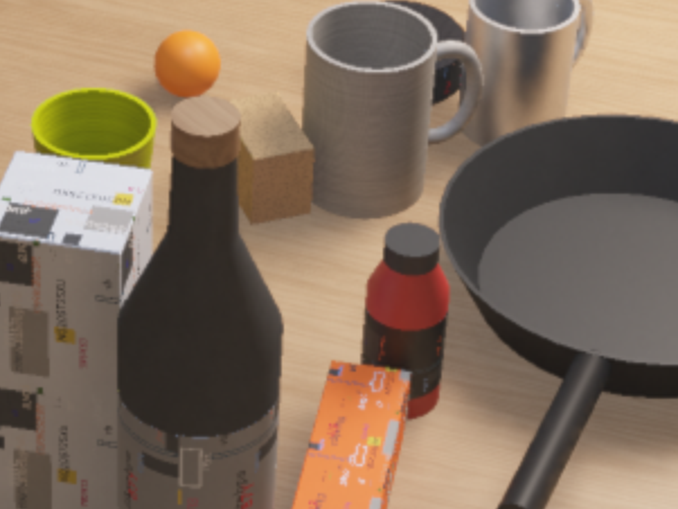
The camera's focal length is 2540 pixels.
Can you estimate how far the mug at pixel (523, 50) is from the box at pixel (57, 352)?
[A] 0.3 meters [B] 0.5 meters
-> [B] 0.5 meters
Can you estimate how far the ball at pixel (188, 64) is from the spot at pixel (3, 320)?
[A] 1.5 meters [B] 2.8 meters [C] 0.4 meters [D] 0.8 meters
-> [C] 0.4 meters
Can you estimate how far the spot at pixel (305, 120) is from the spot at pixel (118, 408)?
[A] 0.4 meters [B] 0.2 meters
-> [A] 0.4 meters
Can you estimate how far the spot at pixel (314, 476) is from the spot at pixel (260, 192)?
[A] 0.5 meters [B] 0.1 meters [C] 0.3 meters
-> [C] 0.3 meters
